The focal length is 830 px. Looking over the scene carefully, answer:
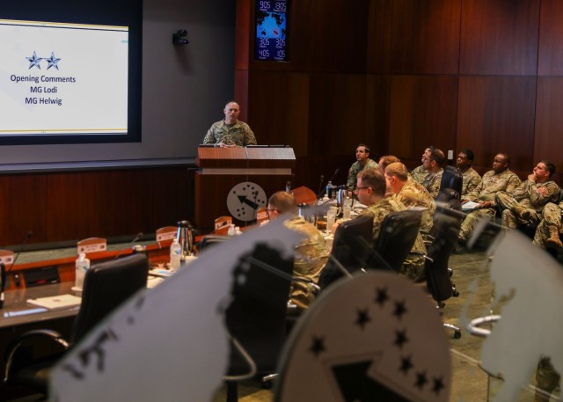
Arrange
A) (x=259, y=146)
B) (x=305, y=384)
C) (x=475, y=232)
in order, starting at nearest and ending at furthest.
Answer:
1. (x=305, y=384)
2. (x=475, y=232)
3. (x=259, y=146)

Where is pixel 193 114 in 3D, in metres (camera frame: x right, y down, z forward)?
(-1.05, -1.04, 9.98)

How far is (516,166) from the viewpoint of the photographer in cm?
936

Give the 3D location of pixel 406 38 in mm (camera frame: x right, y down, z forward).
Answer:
(1606, -2086, 10656)

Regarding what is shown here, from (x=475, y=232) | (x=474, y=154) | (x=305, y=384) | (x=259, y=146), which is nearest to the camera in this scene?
(x=305, y=384)

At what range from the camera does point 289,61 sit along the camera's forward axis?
10211 millimetres

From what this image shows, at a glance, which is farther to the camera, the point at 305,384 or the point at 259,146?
the point at 259,146

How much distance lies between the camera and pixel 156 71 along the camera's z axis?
9.56 metres

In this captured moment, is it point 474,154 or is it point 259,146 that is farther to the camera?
point 474,154

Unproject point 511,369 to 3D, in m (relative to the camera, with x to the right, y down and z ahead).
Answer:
(0.29, 0.21, 1.03)

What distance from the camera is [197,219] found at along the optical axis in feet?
25.2

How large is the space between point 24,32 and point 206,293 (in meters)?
8.33

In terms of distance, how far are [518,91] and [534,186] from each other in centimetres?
149

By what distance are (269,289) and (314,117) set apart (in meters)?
9.82

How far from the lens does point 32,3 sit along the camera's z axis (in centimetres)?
851

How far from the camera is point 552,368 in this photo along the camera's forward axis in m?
1.16

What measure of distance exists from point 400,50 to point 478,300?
1001 cm

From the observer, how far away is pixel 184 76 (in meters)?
9.83

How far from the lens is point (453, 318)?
1040 mm

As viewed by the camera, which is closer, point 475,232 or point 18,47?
point 475,232

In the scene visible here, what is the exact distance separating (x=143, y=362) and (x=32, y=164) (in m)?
8.31

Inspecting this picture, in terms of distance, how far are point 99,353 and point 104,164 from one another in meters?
8.26

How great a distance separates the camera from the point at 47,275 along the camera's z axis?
416 centimetres
